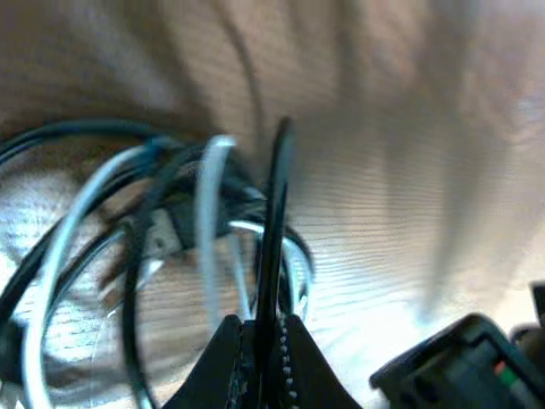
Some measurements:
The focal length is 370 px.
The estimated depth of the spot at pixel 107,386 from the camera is 5.9 in.
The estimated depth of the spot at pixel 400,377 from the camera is 4.1 in.
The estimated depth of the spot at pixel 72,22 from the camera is 3.7 in.
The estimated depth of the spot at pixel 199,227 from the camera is 5.7 in.
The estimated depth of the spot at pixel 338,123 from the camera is 7.6 in.
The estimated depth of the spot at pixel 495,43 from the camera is 11.7 in.
